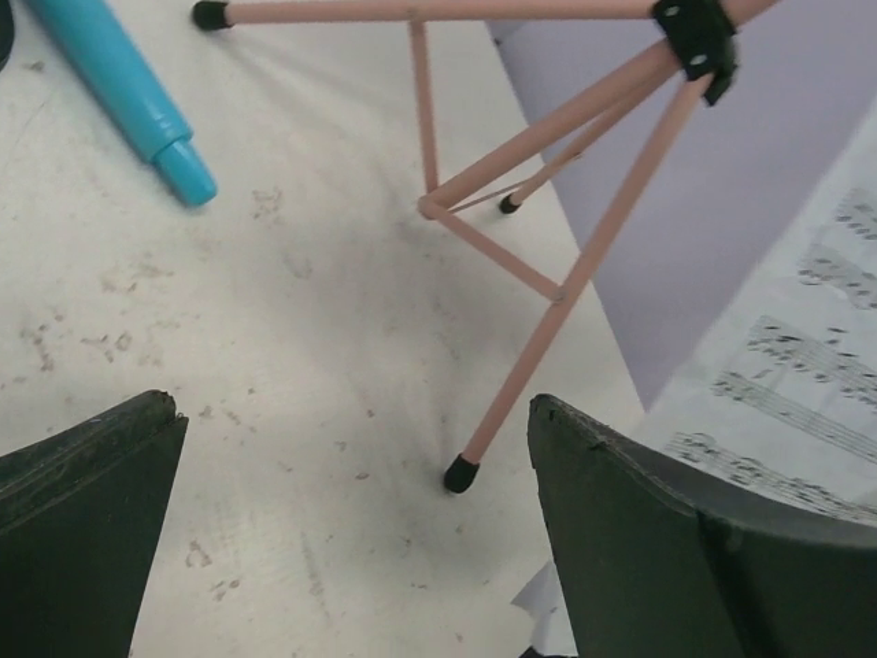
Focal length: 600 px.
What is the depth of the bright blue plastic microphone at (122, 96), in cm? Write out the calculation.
True size ≈ 3.4 cm
Opposite edges: (104, 109), (154, 75)
Apparent size = √((154 − 104)² + (109 − 75)²) = 60 px
Depth = focal length × true size ÷ apparent size = 600 × 3.4 ÷ 60 = 34.0 cm
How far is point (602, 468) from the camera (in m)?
0.100
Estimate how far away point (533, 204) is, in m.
0.732
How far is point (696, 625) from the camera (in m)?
0.070
